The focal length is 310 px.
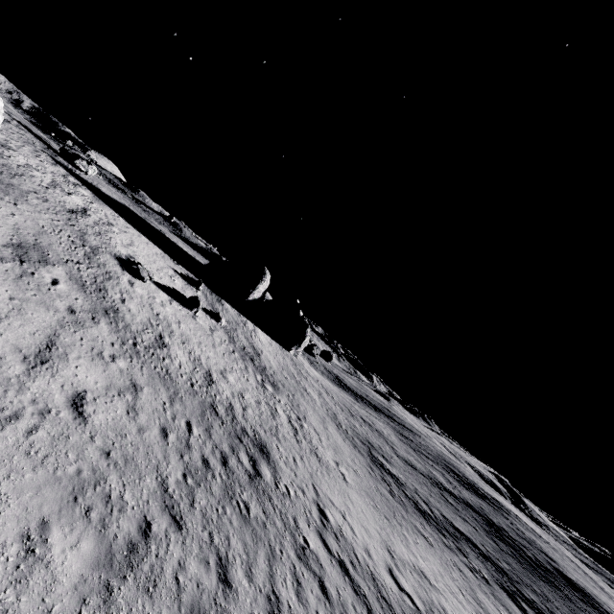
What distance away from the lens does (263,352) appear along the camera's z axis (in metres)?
36.2

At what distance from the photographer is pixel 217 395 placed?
17.8 m

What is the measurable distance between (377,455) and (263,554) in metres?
28.2

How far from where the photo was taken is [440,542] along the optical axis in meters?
24.7

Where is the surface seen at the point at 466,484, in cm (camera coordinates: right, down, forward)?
(2774, 3090, 5331)

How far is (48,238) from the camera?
1570 centimetres

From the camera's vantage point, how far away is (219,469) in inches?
485

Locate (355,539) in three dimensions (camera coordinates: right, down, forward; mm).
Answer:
(2518, 12089, 15953)

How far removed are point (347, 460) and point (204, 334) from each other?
16268 mm

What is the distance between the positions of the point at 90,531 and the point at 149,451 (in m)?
3.32

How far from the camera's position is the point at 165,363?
15930 millimetres

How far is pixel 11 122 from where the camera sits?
2497 cm

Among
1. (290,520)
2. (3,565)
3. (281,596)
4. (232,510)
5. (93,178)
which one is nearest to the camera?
(3,565)

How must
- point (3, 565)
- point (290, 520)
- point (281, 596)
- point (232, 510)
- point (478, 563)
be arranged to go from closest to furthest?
point (3, 565) → point (281, 596) → point (232, 510) → point (290, 520) → point (478, 563)

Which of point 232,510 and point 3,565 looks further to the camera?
point 232,510

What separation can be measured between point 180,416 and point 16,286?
7.81m

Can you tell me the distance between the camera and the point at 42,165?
22656 mm

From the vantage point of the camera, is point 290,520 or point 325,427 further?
point 325,427

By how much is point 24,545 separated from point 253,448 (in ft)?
35.9

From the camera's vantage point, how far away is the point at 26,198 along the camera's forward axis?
16953mm

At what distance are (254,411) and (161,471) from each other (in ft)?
35.4

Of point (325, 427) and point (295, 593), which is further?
point (325, 427)

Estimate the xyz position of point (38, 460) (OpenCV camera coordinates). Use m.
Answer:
(-6.31, 3.60, 7.23)
